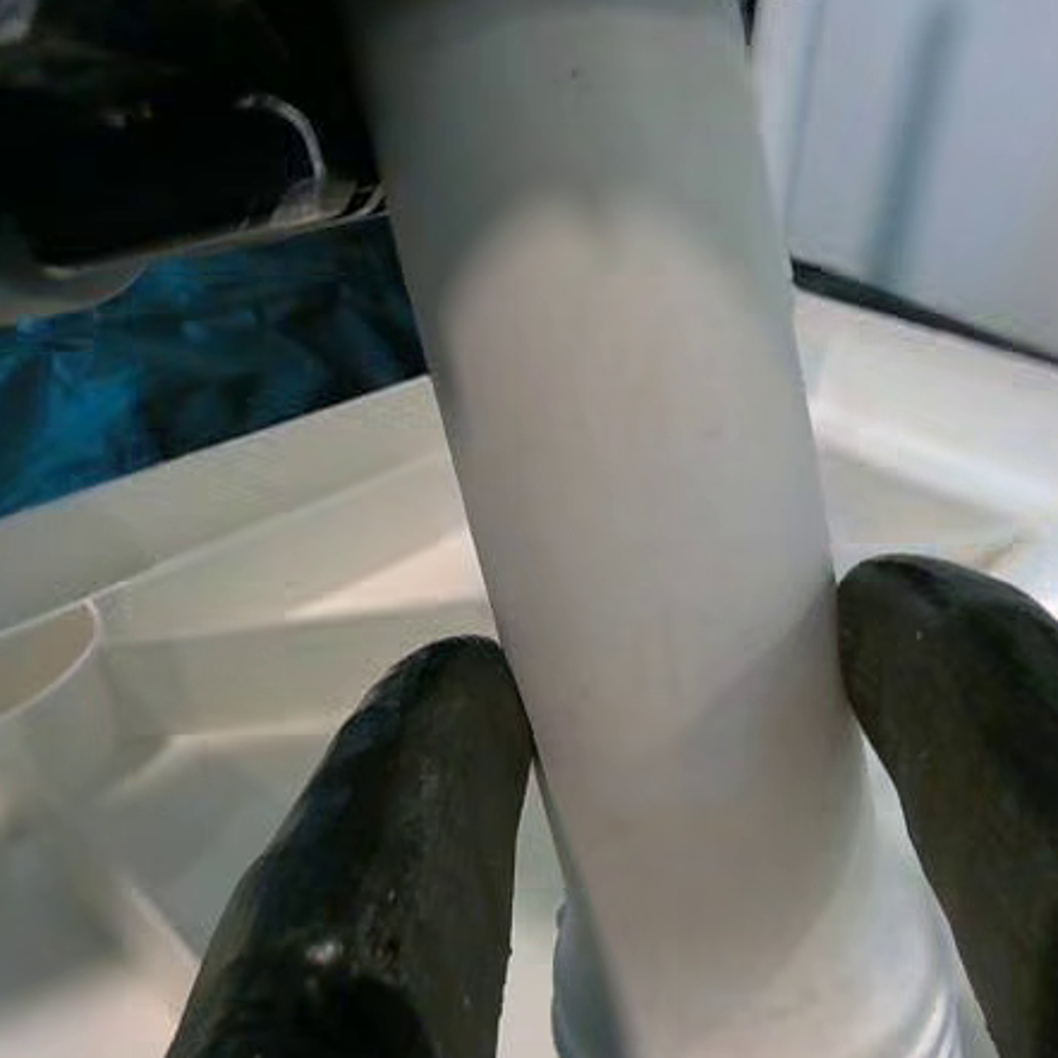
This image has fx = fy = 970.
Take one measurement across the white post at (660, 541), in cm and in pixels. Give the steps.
Actual size ~ 3.1 cm
Opposite edges: (486, 577), (821, 509)
Size in pixels = sqrt((821 - 486)**2 + (577 - 509)**2) = 342 px
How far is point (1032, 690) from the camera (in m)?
0.071
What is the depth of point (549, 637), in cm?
8.8
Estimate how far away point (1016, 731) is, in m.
0.068
